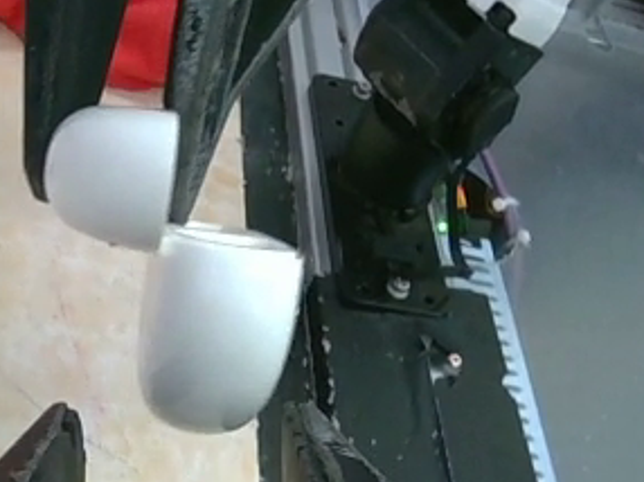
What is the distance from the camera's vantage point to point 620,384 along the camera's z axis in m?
0.559

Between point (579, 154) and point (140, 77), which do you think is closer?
point (140, 77)

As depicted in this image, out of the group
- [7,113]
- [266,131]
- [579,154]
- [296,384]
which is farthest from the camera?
[579,154]

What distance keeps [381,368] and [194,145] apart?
1.196ft

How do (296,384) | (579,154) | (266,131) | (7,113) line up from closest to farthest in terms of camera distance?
(296,384)
(7,113)
(266,131)
(579,154)

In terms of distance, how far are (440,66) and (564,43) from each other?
383 mm

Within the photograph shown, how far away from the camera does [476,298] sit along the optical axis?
0.555m

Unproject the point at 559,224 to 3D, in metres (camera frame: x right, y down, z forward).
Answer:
(0.161, -0.010, 0.643)

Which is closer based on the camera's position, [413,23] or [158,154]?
[158,154]

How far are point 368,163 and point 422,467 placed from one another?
0.185 m

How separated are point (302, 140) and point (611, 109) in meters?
0.307

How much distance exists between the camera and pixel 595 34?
0.847 meters

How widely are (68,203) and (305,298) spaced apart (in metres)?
0.400

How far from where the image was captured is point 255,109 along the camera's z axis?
606 millimetres

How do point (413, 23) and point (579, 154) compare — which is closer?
point (413, 23)

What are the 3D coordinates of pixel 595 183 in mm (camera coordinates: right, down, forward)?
(198, -40, 691)

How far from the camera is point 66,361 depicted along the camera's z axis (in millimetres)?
414

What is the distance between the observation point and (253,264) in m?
0.119

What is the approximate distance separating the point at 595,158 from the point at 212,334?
2.094 ft

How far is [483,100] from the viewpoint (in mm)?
480

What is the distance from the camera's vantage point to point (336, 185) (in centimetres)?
56.1

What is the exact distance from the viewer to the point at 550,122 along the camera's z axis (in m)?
0.721

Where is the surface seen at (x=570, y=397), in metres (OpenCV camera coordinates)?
(0.143, 0.092, 0.535)
